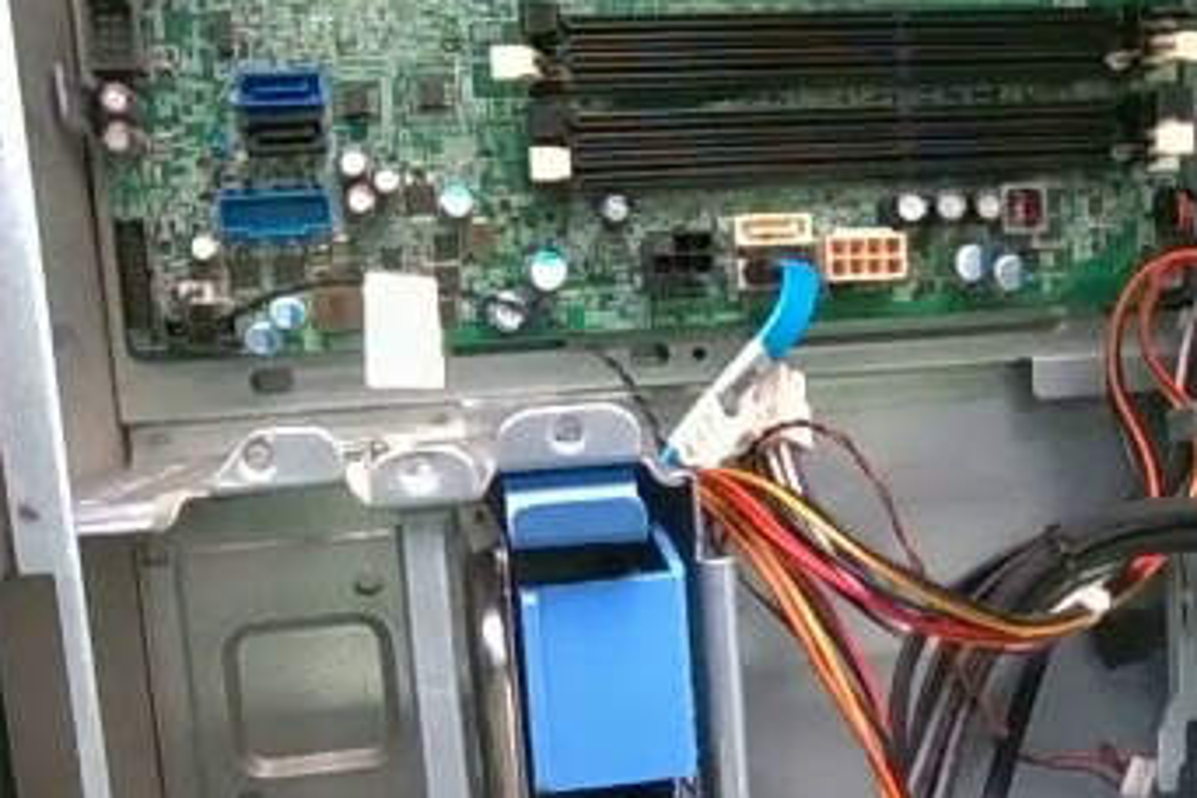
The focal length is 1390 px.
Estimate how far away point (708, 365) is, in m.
0.323
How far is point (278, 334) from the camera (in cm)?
29.5
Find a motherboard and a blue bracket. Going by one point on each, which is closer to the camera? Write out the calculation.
Motherboard: pixel (575, 1), depth ≈ 30.1 cm
Blue bracket: pixel (607, 649), depth ≈ 17.4 cm
Comparison: 17.4 < 30.1
Closer: blue bracket
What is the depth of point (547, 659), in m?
0.173
